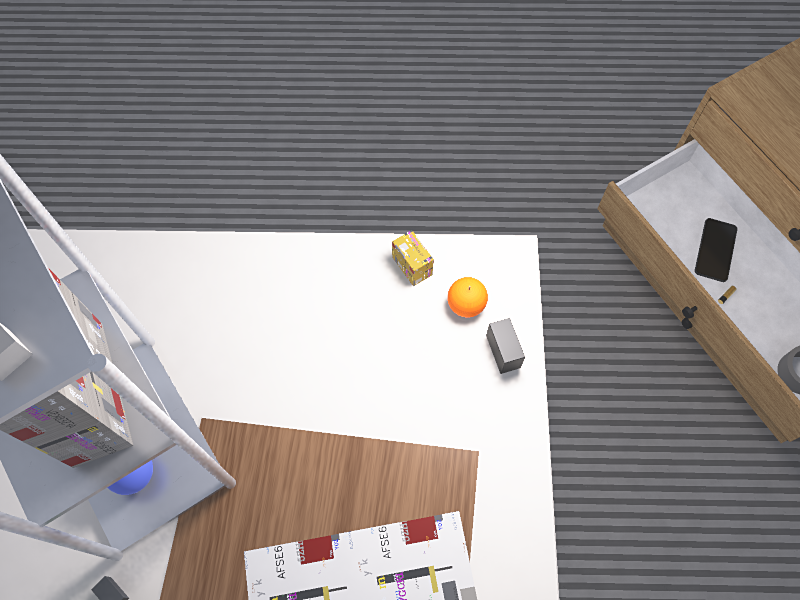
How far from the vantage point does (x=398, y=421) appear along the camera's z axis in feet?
3.683

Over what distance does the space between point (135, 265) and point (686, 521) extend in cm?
149.8

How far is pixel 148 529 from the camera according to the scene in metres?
1.054

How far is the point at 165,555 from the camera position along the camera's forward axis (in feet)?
3.445

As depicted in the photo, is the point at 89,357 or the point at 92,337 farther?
the point at 92,337

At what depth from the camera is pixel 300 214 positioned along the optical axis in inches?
91.95

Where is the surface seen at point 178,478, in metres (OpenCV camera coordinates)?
(-0.308, 0.248, 1.081)

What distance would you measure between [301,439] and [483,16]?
197.0 centimetres

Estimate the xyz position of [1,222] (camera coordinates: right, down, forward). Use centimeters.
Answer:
(-34.2, -6.6, 66.6)

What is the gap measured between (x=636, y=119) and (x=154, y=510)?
6.480ft

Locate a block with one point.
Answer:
(108, 590)

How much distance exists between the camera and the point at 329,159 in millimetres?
2414

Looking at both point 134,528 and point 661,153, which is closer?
point 134,528

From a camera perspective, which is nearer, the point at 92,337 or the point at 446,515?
the point at 92,337

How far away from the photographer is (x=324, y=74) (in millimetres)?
2547

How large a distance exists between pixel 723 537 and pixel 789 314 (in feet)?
1.987

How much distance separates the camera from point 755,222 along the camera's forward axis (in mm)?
1810

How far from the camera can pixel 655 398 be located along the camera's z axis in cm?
210.1
